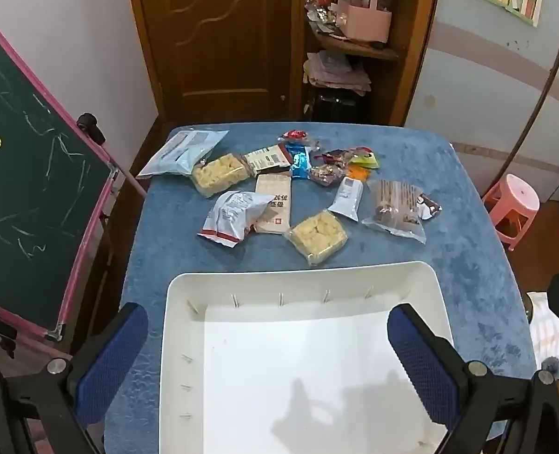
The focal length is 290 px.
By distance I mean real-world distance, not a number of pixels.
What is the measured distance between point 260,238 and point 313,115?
106.2 centimetres

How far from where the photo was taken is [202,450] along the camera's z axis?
254mm

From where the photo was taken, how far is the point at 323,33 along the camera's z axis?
3.111 ft

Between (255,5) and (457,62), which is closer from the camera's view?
(457,62)

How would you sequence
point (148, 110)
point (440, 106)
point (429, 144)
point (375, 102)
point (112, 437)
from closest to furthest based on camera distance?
point (112, 437) < point (429, 144) < point (440, 106) < point (375, 102) < point (148, 110)

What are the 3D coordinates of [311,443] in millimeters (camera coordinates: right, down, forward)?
(42, 256, 267)

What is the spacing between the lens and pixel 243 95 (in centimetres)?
160.9

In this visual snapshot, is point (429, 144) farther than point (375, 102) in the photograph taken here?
No

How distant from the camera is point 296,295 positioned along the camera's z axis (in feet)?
1.173

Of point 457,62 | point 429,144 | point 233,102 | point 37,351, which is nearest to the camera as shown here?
point 37,351

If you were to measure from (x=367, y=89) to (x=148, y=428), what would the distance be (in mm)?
1392

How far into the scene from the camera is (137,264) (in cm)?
40.0

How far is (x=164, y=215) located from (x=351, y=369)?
0.374 m

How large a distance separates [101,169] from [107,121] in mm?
624

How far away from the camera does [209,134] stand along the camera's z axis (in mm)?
523

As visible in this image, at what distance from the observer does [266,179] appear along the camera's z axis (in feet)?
1.604

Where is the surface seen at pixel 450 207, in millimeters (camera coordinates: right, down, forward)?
(332, -36, 481)

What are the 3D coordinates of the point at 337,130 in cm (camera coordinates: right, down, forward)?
(13.0, -21.3, 59.9)

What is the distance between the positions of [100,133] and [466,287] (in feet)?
2.954

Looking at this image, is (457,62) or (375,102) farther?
(375,102)

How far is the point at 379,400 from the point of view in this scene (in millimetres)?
297

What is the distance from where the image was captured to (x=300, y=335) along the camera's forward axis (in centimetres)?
35.0

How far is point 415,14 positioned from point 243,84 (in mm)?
1118
